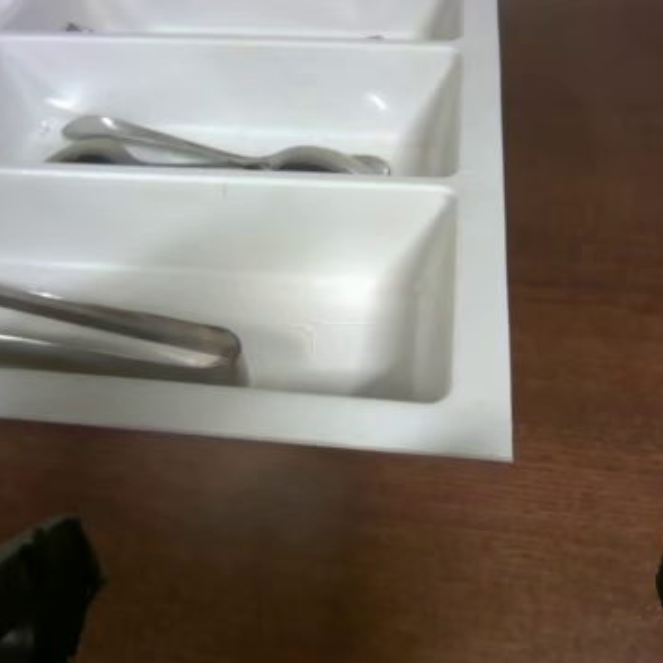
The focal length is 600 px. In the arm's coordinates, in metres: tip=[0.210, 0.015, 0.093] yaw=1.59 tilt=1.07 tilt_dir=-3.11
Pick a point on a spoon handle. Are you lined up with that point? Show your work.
Spoon handle: at (87, 127)
Spot straight below the gripper: (377, 653)
Error right in the image ≈ -0.156 m
Error up in the image ≈ 0.250 m
Image right, in the arm's axes = (cos(yaw), sin(yaw)) = (cos(1.59), sin(1.59)) = (-0.019, 1.000)
Image up, in the arm's axes = (-sin(yaw), cos(yaw)) = (-1.000, -0.019)
Move = error right × image right + error up × image up = -0.156 × (-0.019, 1.000) + 0.250 × (-1.000, -0.019) = (-0.247, -0.161) m
Goal = tip + move = (0.210, 0.015) + (-0.247, -0.161) = (-0.037, -0.146) m
Distance to move = √((-0.247)² + (-0.161)²) = 0.295 m
Lined up (within 0.02 m)? 0.295 ≥ 0.02, so no
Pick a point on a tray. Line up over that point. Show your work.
Tray: at (345, 266)
Spot straight below the gripper: (377, 653)
Error right in the image ≈ -0.013 m
Error up in the image ≈ 0.145 m
Image right, in the arm's axes = (cos(yaw), sin(yaw)) = (cos(1.59), sin(1.59)) = (-0.019, 1.000)
Image up, in the arm's axes = (-sin(yaw), cos(yaw)) = (-1.000, -0.019)
Move = error right × image right + error up × image up = -0.013 × (-0.019, 1.000) + 0.145 × (-1.000, -0.019) = (-0.145, -0.016) m
Goal = tip + move = (0.210, 0.015) + (-0.145, -0.016) = (0.065, -0.001) m
Distance to move = √((-0.145)² + (-0.016)²) = 0.146 m
Lined up before the move (within 0.02 m)? 0.146 ≥ 0.02, so no
